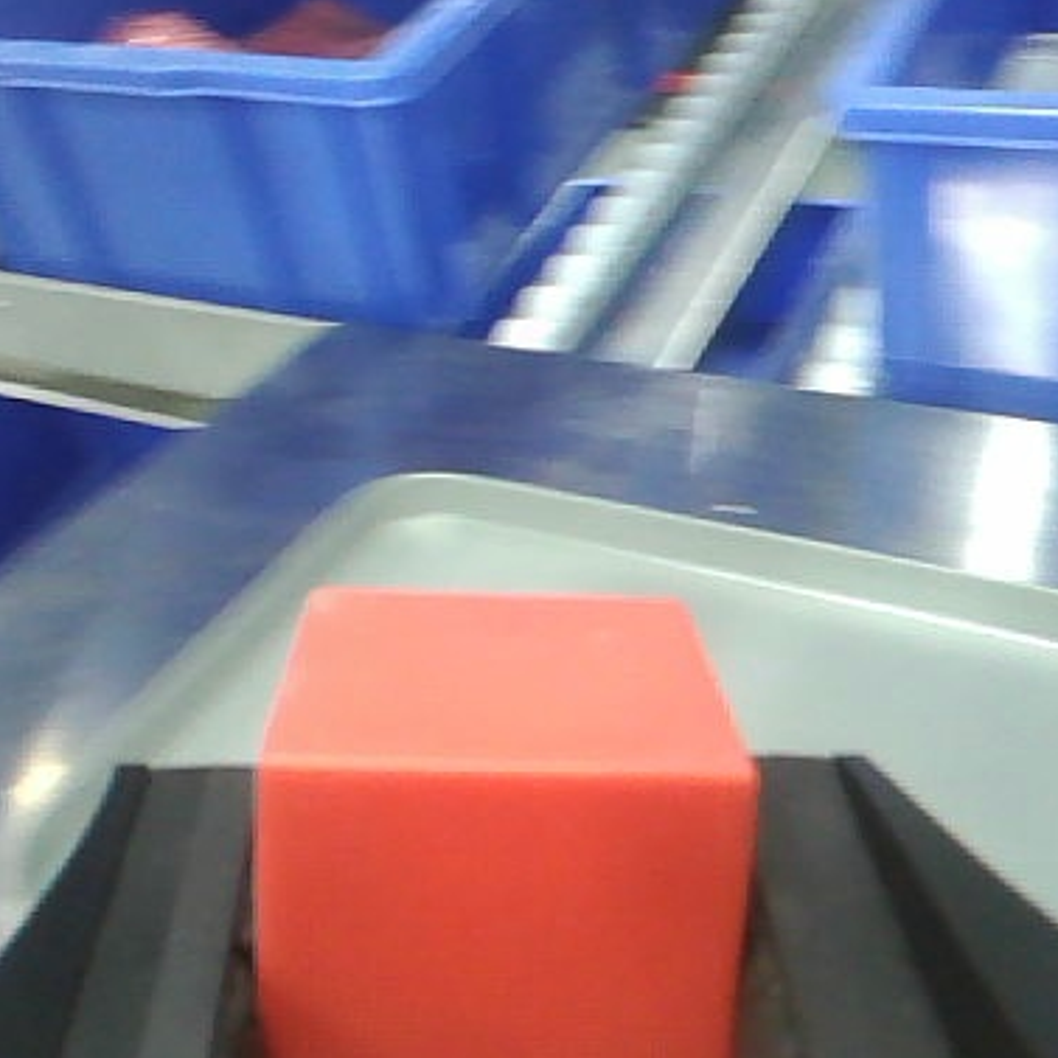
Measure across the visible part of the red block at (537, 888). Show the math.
Physical size ≈ 3.5 cm
Edges: (255, 881), (751, 894)
Size in the image = √((751 − 255)² + (894 − 881)²) = 496 px
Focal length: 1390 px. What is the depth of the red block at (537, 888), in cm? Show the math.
Distance from the camera = focal length × physical size / size in the image = 1390 × 3.5 / 496 = 9.8 cm
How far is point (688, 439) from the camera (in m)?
0.569
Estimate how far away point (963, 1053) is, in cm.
8.4
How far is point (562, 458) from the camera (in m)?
0.568
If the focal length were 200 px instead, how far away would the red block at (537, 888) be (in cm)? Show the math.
Distance from the camera = focal length × physical size / size in the image = 200 × 3.5 / 496 = 1.4 cm
